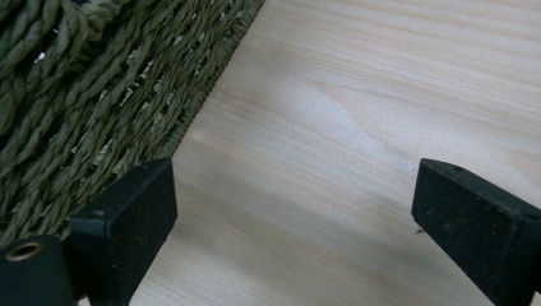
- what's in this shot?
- A dark green woven item sits at the upper left on a pale wood-grain surface, with two black gripper fingers at the lower left and right edges.
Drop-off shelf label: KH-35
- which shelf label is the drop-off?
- KH-35
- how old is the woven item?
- Can't tell from the photo.
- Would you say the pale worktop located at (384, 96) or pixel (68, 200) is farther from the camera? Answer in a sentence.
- The pale worktop located at (384, 96) is the farther one.
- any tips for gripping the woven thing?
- Grip gently, avoid snagging the strands.
